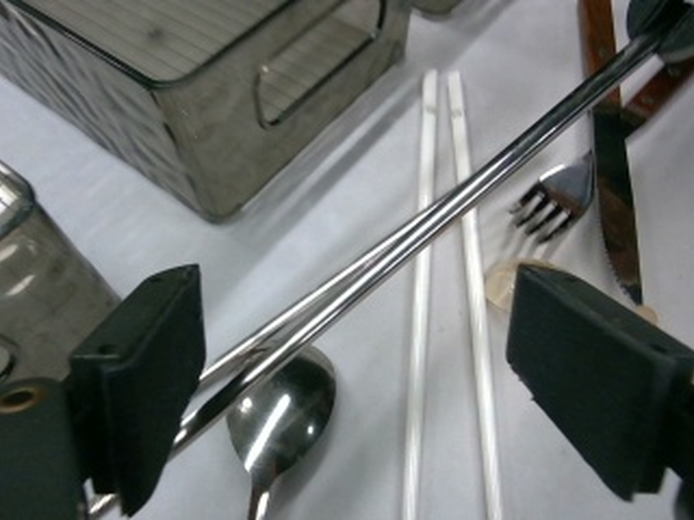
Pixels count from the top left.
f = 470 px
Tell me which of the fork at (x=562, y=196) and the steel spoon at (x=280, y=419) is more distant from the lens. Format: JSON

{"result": "fork"}

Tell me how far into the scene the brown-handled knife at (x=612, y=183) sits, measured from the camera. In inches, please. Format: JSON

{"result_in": 8.2}

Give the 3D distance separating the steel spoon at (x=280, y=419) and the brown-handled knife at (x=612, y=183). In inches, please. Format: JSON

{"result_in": 6.7}

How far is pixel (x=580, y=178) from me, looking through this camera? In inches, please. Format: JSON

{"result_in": 8.5}

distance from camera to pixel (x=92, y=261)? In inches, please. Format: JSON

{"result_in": 7.7}

